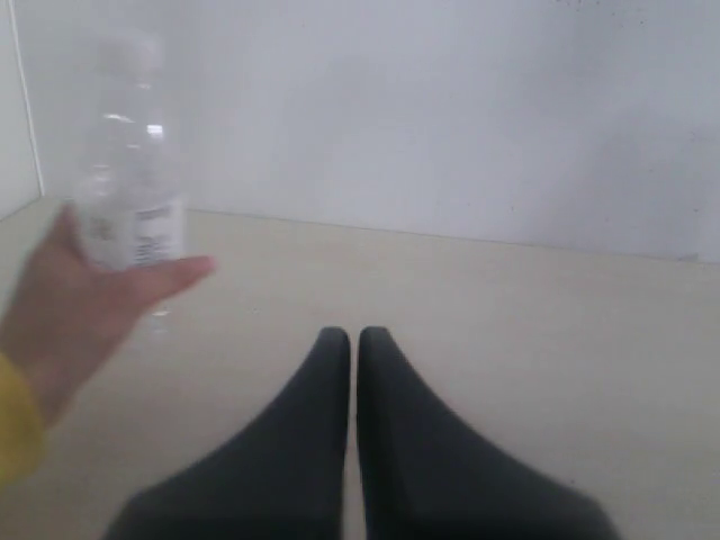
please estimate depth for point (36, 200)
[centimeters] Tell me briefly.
Roughly 72.6 cm.
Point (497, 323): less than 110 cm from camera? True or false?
True.
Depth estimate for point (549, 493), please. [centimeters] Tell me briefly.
Estimated at 6.2 cm.
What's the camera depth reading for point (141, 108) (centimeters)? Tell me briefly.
35.5 cm or so.
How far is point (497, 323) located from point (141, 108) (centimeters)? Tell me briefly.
Approximately 36.4 cm.
